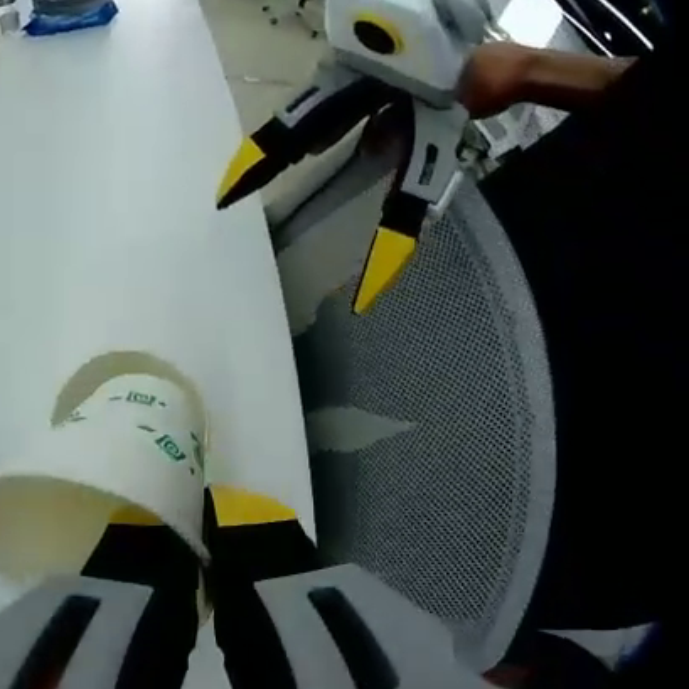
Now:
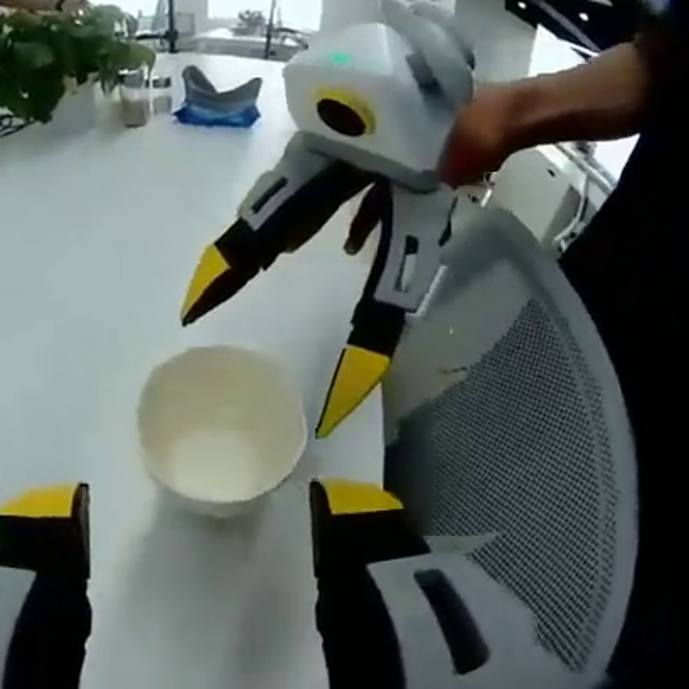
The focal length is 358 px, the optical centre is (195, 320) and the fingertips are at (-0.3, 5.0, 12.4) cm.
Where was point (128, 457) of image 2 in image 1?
[71, 416]
